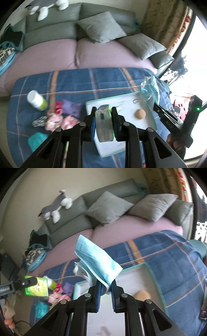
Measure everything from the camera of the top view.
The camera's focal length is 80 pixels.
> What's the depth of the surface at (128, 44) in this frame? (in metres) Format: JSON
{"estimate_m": 0.679}
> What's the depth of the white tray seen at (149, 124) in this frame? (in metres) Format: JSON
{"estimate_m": 0.325}
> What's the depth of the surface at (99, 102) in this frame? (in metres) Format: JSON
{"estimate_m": 0.340}
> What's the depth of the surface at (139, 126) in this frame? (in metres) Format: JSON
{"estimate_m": 0.317}
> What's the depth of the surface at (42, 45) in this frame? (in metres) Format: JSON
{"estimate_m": 0.551}
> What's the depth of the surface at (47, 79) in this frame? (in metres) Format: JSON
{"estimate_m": 0.360}
